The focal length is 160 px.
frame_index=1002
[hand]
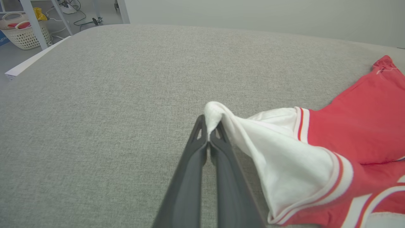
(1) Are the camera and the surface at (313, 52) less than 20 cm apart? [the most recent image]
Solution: no
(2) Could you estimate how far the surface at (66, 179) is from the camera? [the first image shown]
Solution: Seen from the camera, the surface at (66, 179) lies at a depth of 13.9 cm.
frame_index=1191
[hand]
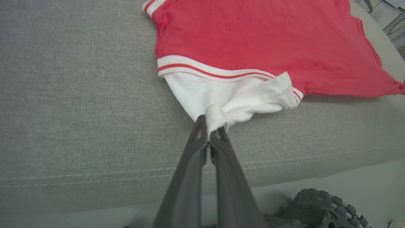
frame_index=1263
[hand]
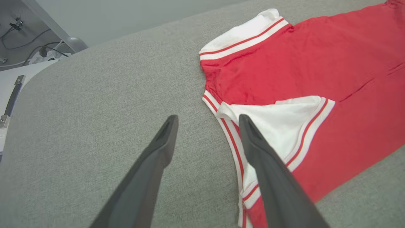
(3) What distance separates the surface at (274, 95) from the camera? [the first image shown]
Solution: Judging by eye, the surface at (274, 95) is 21.5 cm from the camera.
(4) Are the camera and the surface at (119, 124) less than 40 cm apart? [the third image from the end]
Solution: yes
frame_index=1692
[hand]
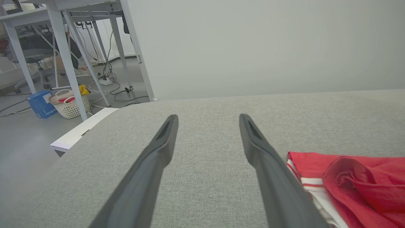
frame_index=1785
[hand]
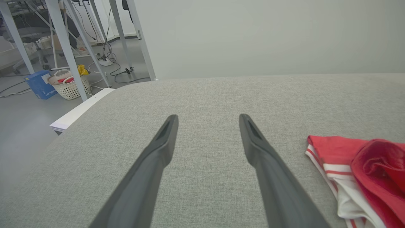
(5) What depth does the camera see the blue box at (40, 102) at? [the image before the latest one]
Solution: Looking through the camera, the blue box at (40, 102) is about 127.0 cm away.
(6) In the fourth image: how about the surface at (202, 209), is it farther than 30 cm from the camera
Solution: no
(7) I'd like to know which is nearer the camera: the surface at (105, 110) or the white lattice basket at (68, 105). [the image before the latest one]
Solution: Comparing the surface at (105, 110) with the white lattice basket at (68, 105), the nearer to the camera is the surface at (105, 110).
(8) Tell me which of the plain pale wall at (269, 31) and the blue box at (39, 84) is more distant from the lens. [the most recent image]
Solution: Between the blue box at (39, 84) and the plain pale wall at (269, 31), the one that lies farther from the camera is the blue box.
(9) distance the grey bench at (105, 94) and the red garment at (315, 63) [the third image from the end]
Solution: Taking depth into account, the grey bench at (105, 94) and the red garment at (315, 63) are 32.8 cm apart.
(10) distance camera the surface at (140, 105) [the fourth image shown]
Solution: The distance from the camera to the surface at (140, 105) comes out to 48.3 cm.
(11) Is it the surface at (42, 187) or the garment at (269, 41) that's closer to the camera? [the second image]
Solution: Out of the surface at (42, 187) and the garment at (269, 41), closest to the camera is the surface at (42, 187).
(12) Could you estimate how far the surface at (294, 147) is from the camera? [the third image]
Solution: The picture puts the surface at (294, 147) at a depth of 17.5 cm.
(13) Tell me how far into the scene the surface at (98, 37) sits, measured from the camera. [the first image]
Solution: The surface at (98, 37) appears at a camera distance of 32.8 cm.
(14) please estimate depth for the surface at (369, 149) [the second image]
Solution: Along the camera's viewing axis, the surface at (369, 149) is 24.2 cm out.
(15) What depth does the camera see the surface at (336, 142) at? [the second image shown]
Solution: From where the picture was taken, the surface at (336, 142) is about 21.8 cm away.
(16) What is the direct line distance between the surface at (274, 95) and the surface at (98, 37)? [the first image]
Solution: Measured point to point, the surface at (274, 95) and the surface at (98, 37) are 37.2 cm apart.
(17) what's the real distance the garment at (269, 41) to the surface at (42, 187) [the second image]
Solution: Between the garment at (269, 41) and the surface at (42, 187), the distance is 28.7 cm.
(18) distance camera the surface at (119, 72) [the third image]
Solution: Judging by eye, the surface at (119, 72) is 25.1 cm from the camera.
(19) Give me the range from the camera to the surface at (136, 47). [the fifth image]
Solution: From where the picture was taken, the surface at (136, 47) is about 232.8 cm away.
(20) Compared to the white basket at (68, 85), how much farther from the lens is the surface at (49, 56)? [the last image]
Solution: The additional distance from the camera to the surface at (49, 56), beyond the white basket at (68, 85), is 95.9 cm.
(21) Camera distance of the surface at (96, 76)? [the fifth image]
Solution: The surface at (96, 76) is at a depth of 153.8 cm.
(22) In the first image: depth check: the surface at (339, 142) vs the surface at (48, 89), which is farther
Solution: Comparing the surface at (48, 89) and the surface at (339, 142), the more distant object is the surface at (48, 89).
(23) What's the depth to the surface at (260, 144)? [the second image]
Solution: The estimated depth of the surface at (260, 144) from the camera is 17.7 cm.
